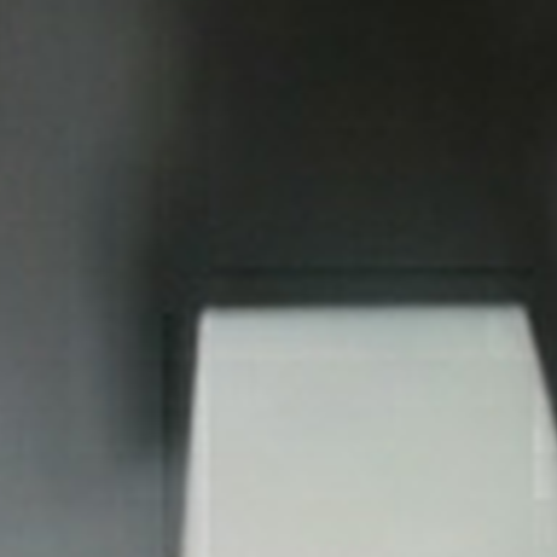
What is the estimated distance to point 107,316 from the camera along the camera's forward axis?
3.57 inches

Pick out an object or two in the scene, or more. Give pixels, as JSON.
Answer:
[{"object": "leg", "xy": [380, 542]}]

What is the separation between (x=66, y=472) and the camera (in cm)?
9.6

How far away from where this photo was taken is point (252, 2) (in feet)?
0.267

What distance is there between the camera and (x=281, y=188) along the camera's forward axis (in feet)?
0.283

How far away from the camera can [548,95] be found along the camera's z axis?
8.3 centimetres

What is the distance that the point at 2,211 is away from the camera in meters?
0.088

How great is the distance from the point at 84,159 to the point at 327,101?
0.023 metres

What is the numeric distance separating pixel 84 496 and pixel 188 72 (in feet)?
0.096

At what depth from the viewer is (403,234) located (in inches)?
3.43

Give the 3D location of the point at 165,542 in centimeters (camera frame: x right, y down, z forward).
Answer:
(-1.2, 1.5, 9.8)

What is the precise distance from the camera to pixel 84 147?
0.086m

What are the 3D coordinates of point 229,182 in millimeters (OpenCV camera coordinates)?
(-5, -5, 86)

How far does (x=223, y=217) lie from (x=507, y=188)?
0.088ft
